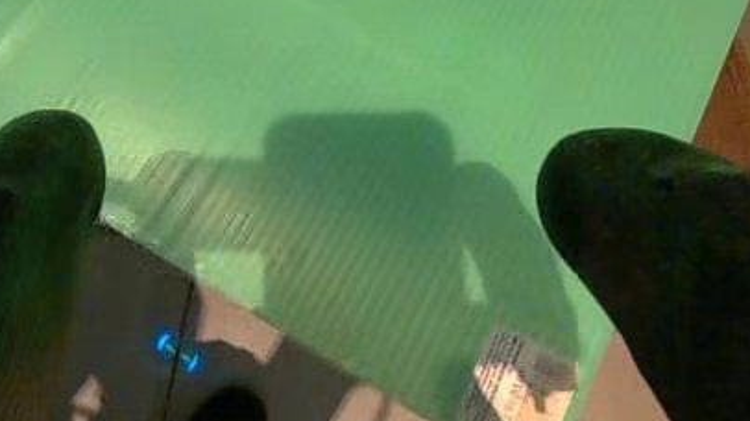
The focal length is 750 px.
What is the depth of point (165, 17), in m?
0.214
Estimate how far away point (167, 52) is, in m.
0.210
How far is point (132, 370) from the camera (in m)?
0.680
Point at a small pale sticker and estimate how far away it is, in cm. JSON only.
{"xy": [523, 388], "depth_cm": 18.0}
